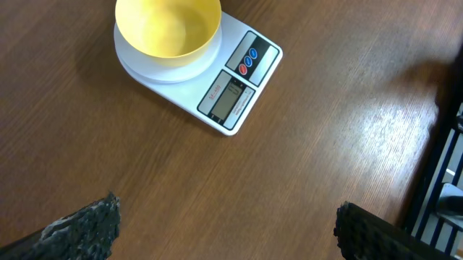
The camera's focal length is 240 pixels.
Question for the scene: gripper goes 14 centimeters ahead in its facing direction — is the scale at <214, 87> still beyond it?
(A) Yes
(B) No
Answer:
A
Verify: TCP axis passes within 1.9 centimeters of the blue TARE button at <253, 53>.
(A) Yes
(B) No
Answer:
B
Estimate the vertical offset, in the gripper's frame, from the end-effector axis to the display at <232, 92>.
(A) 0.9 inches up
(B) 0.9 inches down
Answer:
B
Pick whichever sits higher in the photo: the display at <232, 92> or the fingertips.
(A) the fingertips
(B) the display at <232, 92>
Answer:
B
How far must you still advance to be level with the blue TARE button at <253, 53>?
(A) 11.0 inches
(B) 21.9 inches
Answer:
A
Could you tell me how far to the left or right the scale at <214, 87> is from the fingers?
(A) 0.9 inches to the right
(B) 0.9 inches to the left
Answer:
B
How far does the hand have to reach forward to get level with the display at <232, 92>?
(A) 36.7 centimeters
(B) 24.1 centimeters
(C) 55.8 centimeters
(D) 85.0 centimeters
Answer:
B
